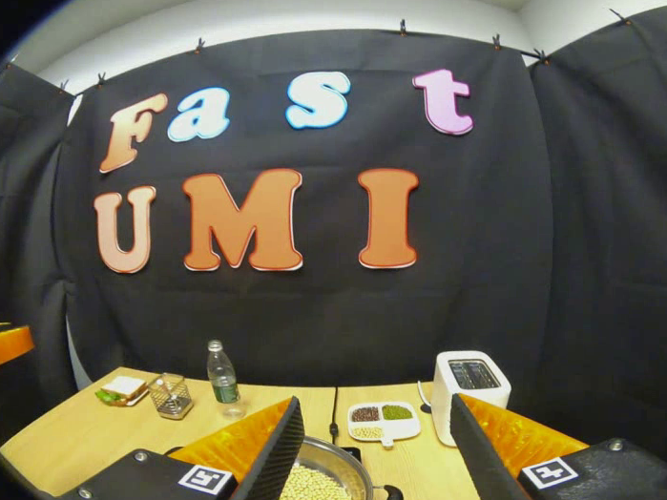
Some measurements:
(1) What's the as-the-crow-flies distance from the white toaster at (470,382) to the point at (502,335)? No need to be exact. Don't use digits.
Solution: four hundred fifty-six millimetres
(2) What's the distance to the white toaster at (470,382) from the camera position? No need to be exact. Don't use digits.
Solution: four hundred eighty-five millimetres
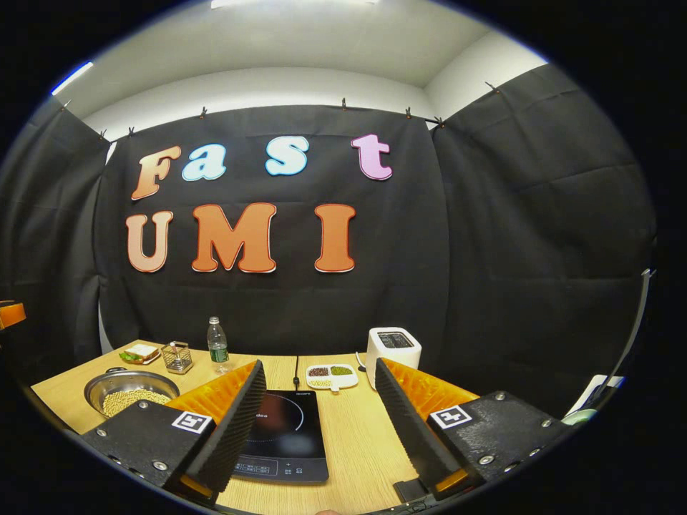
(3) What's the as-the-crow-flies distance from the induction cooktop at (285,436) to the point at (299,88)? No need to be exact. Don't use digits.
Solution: one thousand nine hundred seventy-seven millimetres
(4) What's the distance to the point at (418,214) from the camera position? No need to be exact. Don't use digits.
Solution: one thousand forty-one millimetres
